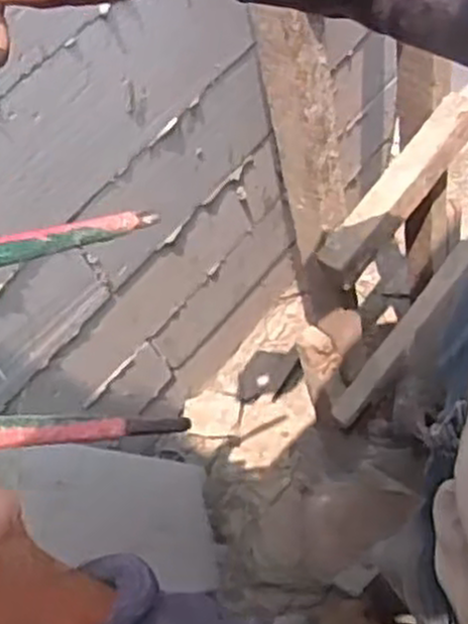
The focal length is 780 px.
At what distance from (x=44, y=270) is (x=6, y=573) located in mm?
564

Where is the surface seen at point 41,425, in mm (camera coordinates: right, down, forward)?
(-72, 42, 325)

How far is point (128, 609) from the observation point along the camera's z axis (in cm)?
29.3

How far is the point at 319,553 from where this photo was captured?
138.4 centimetres

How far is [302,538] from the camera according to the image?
1.39 meters

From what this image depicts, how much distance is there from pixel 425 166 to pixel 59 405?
1.893ft

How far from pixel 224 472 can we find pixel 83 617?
1135 millimetres

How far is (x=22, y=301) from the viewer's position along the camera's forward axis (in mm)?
827

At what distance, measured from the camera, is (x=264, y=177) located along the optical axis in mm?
1132

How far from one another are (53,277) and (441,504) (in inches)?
18.83

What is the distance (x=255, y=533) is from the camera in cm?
138.1

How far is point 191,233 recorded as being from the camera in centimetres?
103.8

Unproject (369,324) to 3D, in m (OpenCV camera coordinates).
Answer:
(0.279, 0.022, 1.584)

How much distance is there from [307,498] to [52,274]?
2.442 ft

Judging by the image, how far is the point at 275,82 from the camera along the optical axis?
71.9 cm

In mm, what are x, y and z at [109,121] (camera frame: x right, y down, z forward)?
(-112, -176, 723)

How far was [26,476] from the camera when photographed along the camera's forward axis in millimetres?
932
